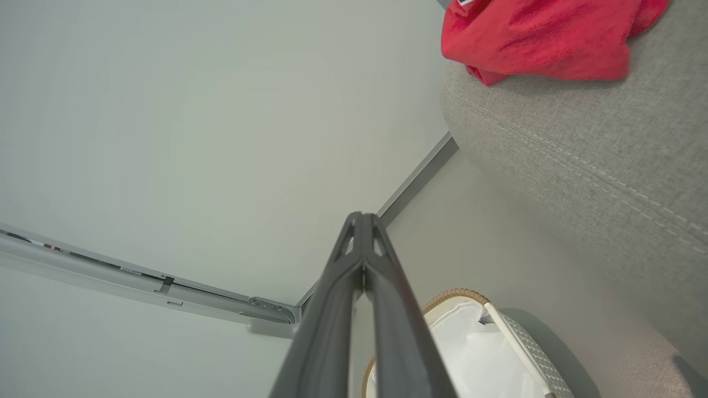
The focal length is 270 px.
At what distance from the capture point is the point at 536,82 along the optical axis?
0.690 ft

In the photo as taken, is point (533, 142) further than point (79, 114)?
No

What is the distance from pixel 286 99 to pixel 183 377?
0.67 meters

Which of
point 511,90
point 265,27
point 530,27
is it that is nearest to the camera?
point 530,27

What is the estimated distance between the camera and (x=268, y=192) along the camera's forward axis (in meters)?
0.71

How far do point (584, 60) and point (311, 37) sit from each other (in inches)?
19.78

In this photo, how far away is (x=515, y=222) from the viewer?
1.746 feet

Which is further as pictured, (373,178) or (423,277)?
(373,178)

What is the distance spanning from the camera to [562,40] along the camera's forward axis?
6.37 inches

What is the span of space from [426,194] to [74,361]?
87.7 cm

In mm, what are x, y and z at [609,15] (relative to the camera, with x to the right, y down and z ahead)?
(145, -104, 144)

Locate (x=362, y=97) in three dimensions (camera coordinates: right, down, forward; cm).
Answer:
(2.0, -23.2, 62.0)

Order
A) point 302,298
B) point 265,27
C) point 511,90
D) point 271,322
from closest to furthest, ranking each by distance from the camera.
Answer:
point 511,90
point 265,27
point 271,322
point 302,298

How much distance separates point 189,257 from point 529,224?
85.4cm

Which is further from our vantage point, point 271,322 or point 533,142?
point 271,322

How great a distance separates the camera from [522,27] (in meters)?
0.17

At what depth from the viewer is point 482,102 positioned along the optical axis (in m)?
0.27

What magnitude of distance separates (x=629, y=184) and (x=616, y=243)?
0.134ft

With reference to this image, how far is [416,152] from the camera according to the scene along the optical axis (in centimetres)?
72.3

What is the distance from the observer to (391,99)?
0.64 meters

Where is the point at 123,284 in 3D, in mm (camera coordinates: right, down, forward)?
(-595, 226, 680)

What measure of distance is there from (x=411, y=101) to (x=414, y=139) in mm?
98

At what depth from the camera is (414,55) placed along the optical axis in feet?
1.94
